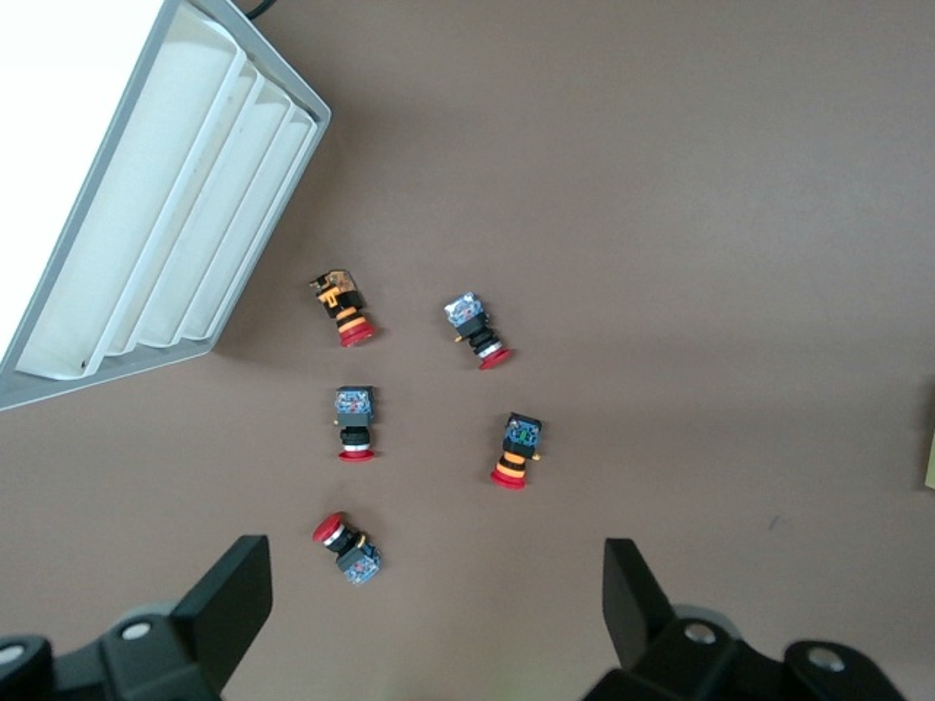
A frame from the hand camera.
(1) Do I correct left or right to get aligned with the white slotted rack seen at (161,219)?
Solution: Left.
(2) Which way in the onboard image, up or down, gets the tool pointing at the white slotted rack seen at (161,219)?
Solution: Up.
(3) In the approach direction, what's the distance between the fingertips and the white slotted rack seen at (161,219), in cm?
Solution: Approximately 24.1 centimeters.
